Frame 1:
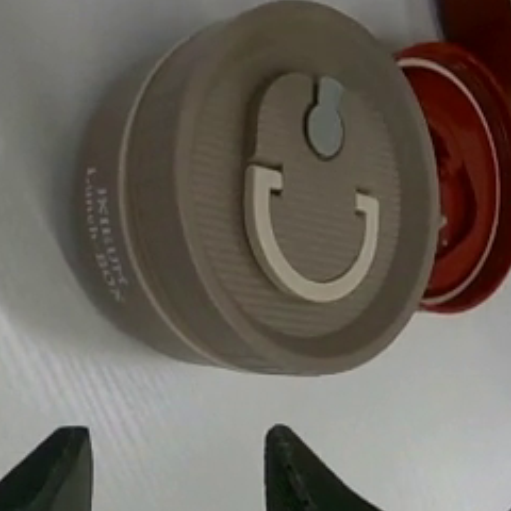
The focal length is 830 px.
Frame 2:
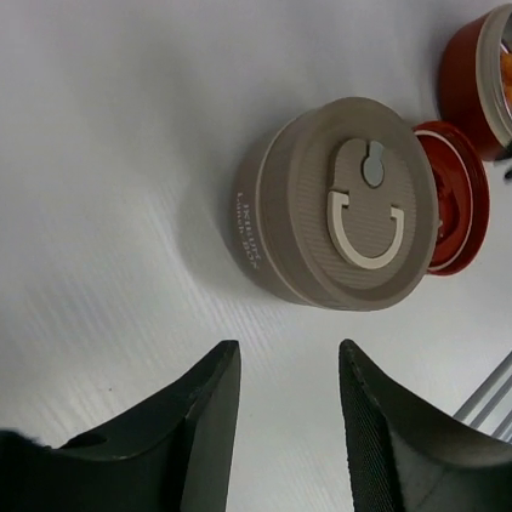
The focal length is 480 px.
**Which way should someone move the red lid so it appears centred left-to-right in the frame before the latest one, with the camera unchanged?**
left

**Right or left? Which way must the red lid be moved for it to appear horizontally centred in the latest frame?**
left

